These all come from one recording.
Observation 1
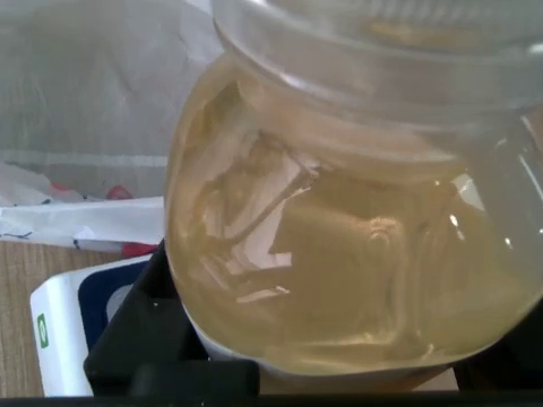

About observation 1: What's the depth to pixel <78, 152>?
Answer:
About 25.9cm.
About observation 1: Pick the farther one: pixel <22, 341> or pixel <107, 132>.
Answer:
Pixel <107, 132>.
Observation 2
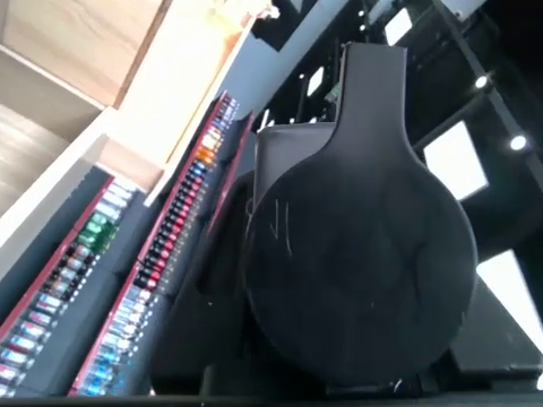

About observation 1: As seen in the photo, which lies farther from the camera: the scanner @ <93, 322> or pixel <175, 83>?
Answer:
Pixel <175, 83>.
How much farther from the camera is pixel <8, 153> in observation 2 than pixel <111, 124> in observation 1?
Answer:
47.0cm.
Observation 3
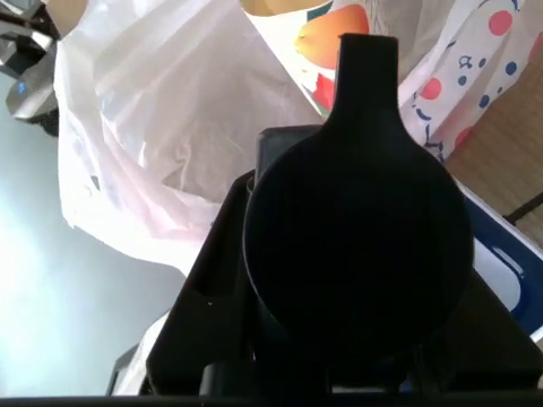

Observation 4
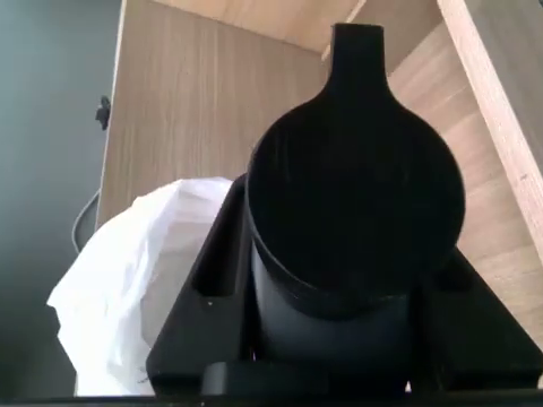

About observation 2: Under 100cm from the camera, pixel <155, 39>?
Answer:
Yes.
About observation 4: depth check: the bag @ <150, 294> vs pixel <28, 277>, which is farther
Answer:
Pixel <28, 277>.
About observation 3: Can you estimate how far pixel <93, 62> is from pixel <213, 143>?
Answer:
About 11.4cm.
